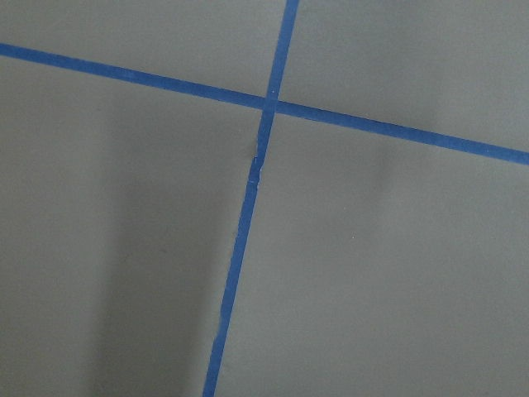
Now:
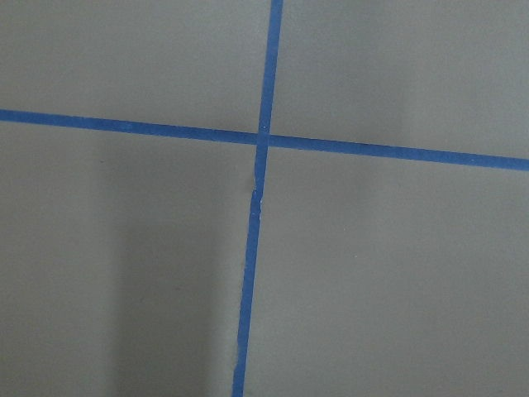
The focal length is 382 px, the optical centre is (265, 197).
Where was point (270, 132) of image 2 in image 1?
[278, 98]
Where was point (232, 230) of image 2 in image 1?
[228, 196]
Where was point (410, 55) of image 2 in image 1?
[436, 31]
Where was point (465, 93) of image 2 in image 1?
[489, 79]
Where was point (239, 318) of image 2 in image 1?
[224, 288]
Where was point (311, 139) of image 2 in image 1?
[321, 110]
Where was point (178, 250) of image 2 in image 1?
[169, 210]
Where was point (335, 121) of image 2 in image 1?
[348, 93]
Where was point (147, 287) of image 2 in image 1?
[133, 245]
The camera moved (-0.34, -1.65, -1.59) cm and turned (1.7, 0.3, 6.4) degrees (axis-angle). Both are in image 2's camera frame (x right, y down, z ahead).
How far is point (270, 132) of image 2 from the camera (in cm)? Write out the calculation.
Match in image 1: (278, 98)
Lens distortion: small
Corrected for the turn = (278, 98) rotated by (-1.7, -0.3, -6.4) degrees = (266, 109)
Disparity in y = 109 - 132 = -23 px
Pixels from centre = 109 - 197 = -88 px
Depth = (focal length · move down - pixels from centre · move ahead) / disparity = (382 · (-1.65) - (-88) · (-1.59)) / (-23) = (-630.3 - 139.92) / (-23) = -770.22 / (-23) = 33.5 cm
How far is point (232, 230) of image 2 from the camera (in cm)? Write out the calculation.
Match in image 1: (228, 196)
Lens distortion: small
Corrected for the turn = (228, 196) rotated by (-1.7, -0.3, -6.4) degrees = (227, 212)
Disparity in y = 212 - 230 = -18 px
Pixels from centre = 212 - 197 = 15 px
Depth = (focal length · move down - pixels from centre · move ahead) / disparity = (382 · (-1.65) - 15 · (-1.59)) / (-18) = (-630.3 - (-23.85)) / (-18) = -606.45 / (-18) = 33.7 cm
